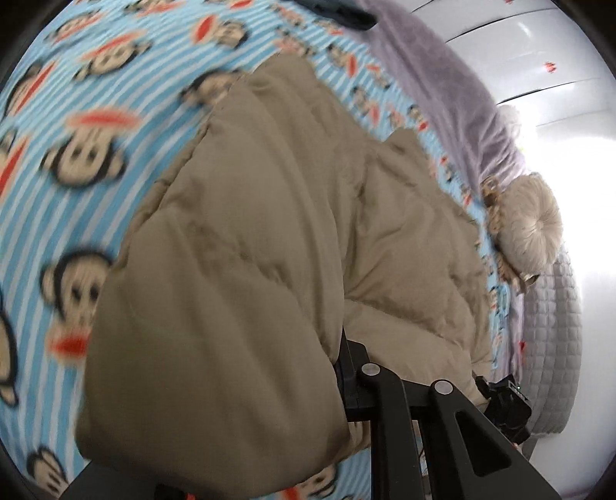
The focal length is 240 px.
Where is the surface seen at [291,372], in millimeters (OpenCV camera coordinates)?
(-5, 32, 65)

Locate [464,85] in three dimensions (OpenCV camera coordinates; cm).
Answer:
(58.6, -67.1, 56.5)

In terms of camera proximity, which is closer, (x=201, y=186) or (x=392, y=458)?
(x=392, y=458)

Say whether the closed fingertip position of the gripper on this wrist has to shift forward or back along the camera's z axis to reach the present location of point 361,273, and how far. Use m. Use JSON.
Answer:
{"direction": "forward", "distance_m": 0.041}

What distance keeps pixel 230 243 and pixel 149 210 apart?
6.2 cm

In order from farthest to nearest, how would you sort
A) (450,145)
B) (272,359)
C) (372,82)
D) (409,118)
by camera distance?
(450,145) → (409,118) → (372,82) → (272,359)

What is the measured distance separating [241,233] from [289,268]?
0.022 meters

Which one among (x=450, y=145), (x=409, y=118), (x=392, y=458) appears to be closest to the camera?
(x=392, y=458)

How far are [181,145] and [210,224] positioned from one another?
0.373 ft

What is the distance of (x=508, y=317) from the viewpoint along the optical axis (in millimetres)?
666

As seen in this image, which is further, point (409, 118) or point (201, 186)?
point (409, 118)

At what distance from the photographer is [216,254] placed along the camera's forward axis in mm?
73

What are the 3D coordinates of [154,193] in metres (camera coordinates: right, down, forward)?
(-0.081, -0.036, 0.102)

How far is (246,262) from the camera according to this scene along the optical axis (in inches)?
3.07

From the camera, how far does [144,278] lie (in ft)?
0.202

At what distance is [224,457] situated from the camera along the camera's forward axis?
45mm

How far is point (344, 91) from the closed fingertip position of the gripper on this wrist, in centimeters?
31.3

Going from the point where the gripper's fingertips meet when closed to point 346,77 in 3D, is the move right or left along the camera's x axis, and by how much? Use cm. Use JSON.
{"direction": "right", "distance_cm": 5.7}

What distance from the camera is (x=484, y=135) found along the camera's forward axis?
645mm

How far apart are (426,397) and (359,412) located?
0.025 metres

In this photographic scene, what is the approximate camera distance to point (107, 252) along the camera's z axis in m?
0.106

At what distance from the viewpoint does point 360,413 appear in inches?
2.51

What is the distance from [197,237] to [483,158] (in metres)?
1.069

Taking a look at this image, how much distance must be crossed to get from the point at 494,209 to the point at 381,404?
0.874m

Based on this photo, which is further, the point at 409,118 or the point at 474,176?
the point at 474,176

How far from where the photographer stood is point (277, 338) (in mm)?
69

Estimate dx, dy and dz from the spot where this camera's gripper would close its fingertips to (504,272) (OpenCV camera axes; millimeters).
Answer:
(755, 4, 568)
